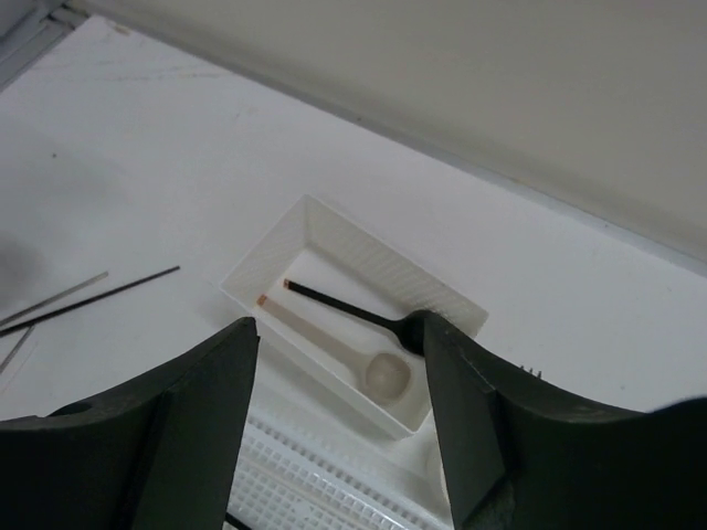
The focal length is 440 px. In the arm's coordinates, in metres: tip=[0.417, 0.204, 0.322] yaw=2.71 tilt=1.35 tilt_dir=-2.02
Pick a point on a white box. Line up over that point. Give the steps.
White box: pixel (319, 231)
Where the gripper would land: (337, 430)
Error right in the picture ≈ -0.021 m
Error up in the picture ≈ 0.211 m
Picture right, in the arm's axes = (cos(yaw), sin(yaw)) = (cos(2.71), sin(2.71)) = (-0.908, 0.418)
Picture up, in the arm's axes = (-sin(yaw), cos(yaw)) = (-0.418, -0.908)
Move = error right × picture right + error up × picture up = -0.021 × (-0.908, 0.418) + 0.211 × (-0.418, -0.908) = (-0.069, -0.200) m
Target = tip + move = (0.417, 0.204) + (-0.069, -0.200) = (0.348, 0.004) m
Distance to move = √((-0.069)² + (-0.200)²) = 0.212 m
Lined up to begin with (within 0.02 m)? 0.212 ≥ 0.02, so no
